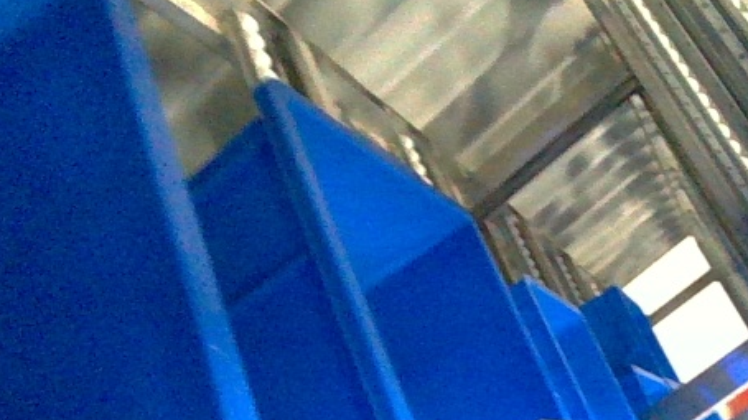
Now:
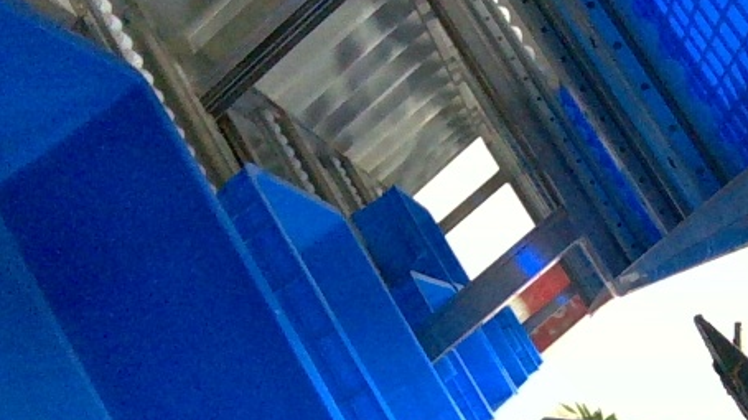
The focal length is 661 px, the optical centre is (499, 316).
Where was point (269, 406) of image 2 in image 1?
out of view
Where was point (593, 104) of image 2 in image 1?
out of view
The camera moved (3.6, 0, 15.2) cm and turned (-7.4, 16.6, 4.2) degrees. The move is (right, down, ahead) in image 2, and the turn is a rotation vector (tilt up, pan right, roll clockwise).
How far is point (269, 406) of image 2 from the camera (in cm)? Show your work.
Match in image 1: out of view, so can't triangulate
Depth by eye ~ 47.4 cm
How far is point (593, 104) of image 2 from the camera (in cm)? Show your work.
Match in image 1: out of view, so can't triangulate
Depth by eye ~ 69.1 cm
